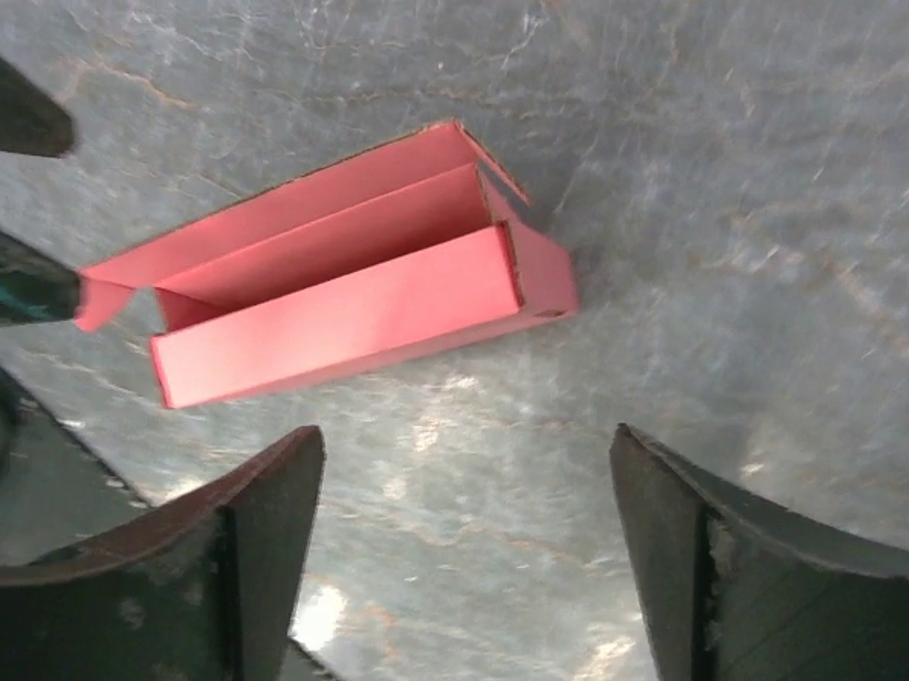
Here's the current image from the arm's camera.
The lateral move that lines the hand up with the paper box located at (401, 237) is 0.02 m to the left.
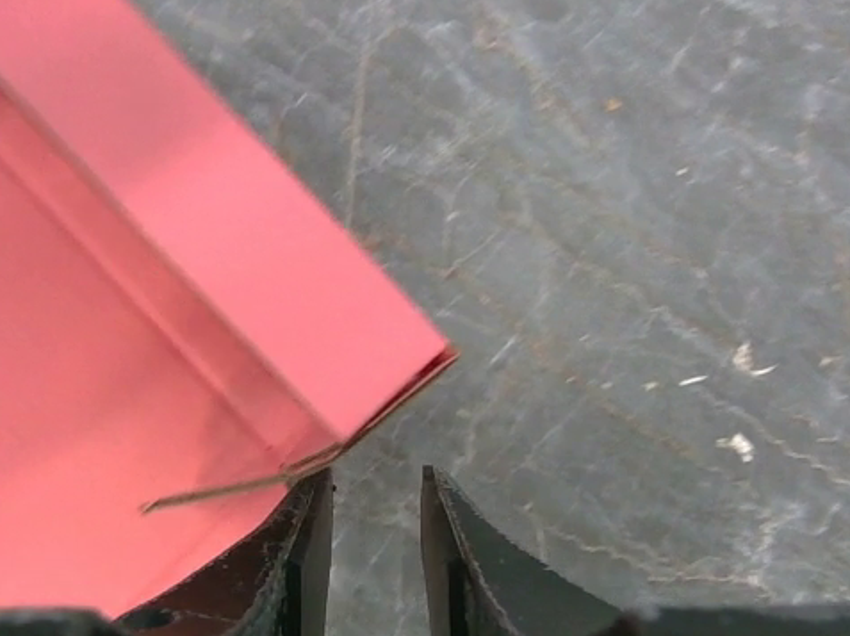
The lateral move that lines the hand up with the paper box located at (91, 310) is 0.07 m to the left.
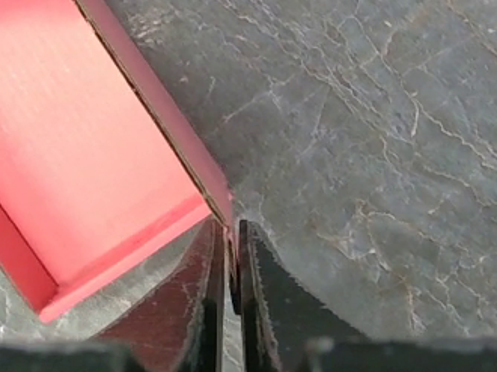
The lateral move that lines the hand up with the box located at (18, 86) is 0.08 m to the left.
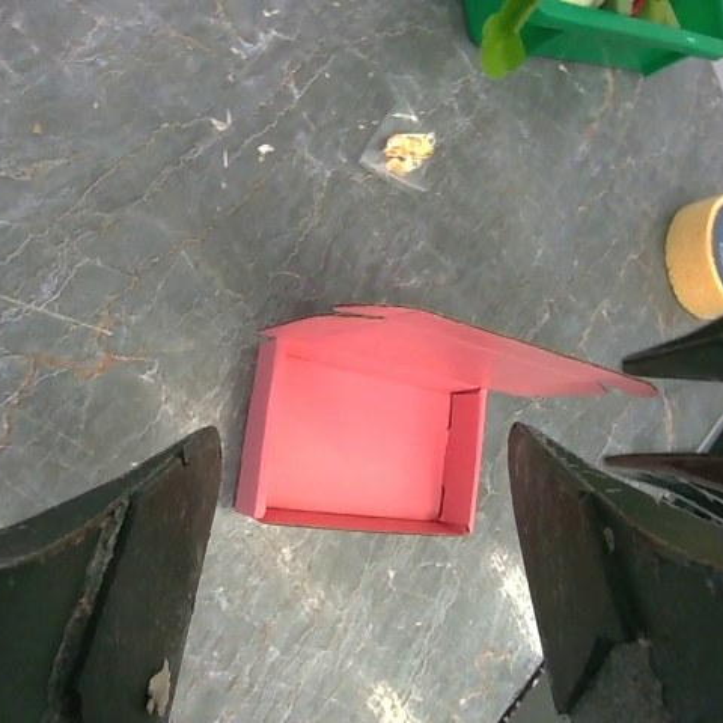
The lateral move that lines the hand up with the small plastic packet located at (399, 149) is 0.02 m to the right.
